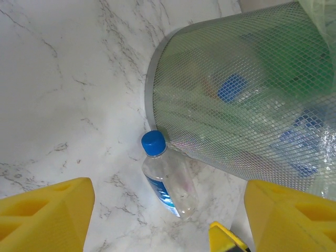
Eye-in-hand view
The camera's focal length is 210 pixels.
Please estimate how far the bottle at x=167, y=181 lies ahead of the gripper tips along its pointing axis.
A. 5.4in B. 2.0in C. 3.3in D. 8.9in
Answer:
A. 5.4in
